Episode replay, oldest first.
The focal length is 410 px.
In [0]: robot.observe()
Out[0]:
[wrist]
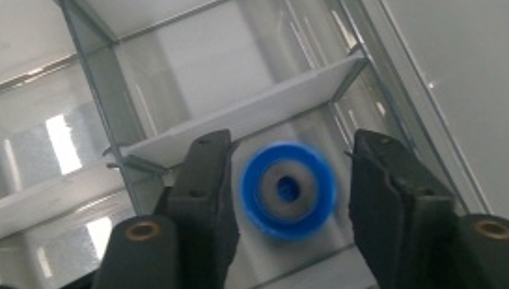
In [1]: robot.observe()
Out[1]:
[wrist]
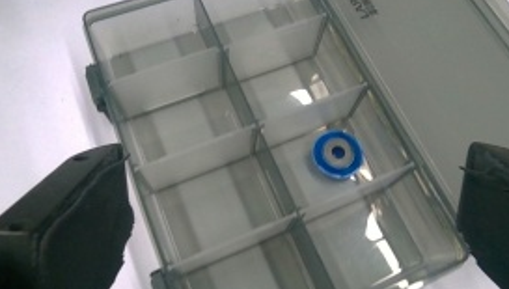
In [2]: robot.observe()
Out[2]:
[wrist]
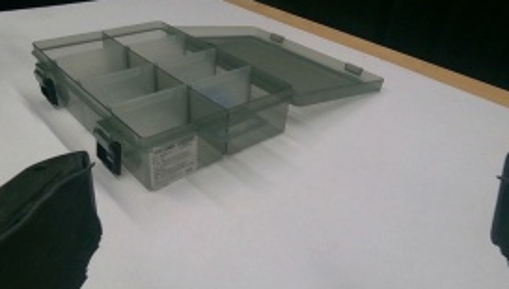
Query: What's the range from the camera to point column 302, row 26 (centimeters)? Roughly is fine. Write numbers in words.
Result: sixty-two centimetres
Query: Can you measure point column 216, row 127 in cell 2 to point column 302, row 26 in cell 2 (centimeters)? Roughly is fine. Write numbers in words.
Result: forty centimetres
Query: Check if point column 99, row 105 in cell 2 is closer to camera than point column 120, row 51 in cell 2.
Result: yes
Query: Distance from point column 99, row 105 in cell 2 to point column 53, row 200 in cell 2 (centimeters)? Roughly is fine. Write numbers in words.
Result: twenty-one centimetres
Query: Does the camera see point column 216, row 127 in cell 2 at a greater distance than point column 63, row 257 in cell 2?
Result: yes
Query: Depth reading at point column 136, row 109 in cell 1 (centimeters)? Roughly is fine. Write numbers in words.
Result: twenty-four centimetres
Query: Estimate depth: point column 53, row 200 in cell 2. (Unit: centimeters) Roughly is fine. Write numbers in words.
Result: seven centimetres
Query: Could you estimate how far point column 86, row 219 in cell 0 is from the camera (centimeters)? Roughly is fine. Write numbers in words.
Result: thirteen centimetres
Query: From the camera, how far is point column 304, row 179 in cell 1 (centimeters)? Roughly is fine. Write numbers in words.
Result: twenty-three centimetres
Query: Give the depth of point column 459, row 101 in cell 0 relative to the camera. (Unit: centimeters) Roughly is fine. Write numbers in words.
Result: thirteen centimetres
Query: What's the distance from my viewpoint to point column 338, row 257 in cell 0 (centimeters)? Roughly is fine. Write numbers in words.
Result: thirteen centimetres
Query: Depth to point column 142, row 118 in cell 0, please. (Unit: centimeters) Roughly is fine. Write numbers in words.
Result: fourteen centimetres
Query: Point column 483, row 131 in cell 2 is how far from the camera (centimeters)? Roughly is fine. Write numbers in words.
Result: thirty-six centimetres
